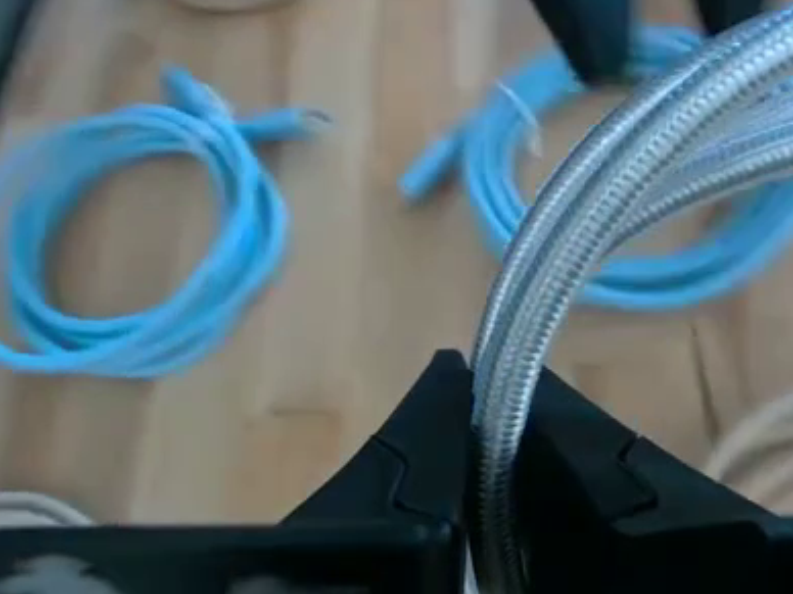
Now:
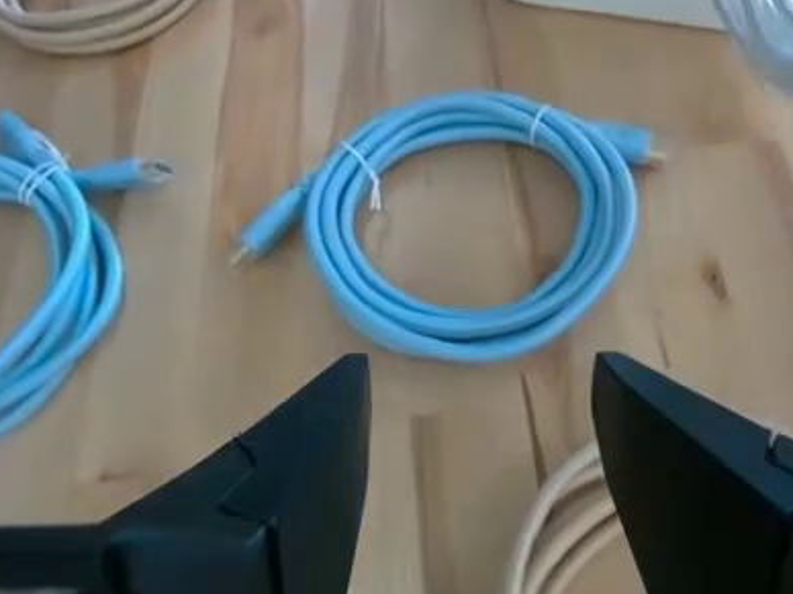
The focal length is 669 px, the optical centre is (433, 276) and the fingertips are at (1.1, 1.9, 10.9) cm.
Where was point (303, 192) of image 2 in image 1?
[459, 141]
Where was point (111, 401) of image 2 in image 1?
[279, 340]
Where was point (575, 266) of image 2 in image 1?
[751, 218]
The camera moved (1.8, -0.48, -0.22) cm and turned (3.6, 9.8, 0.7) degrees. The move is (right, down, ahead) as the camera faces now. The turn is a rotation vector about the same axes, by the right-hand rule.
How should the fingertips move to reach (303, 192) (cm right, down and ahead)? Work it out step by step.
Same point in image 1: (459, 141)
Lens distortion: small
Corrected for the turn = (459, 141) rotated by (-3.6, -9.8, -0.7) degrees = (343, 184)
Shift in x = 343 - 303 = 40 px
Pixels from centre = 343 - 433 = -90 px
Depth = (focal length · move right - pixels from centre · move ahead) / shift = (669 · 1.8 - (-90) · (-0.22)) / 40 = (1204.2 - 19.8) / 40 = 1184.4 / 40 = 29.6 cm
Right of the camera = (x - centre x) · depth / focal length = (303 - 433) · 29.6 / 669 = -5.8 cm
Down from the camera = (y - centre y) · depth / focal length = (192 - 276) · 29.6 / 669 = -3.7 cm
Offset = (right, down, depth) - fingertips = (-5.8, -3.7, 29.6) - (1.1, 1.9, 10.9) = (-6.9, -5.6, 18.7) cm
Would closing now pinch that exact spot? no
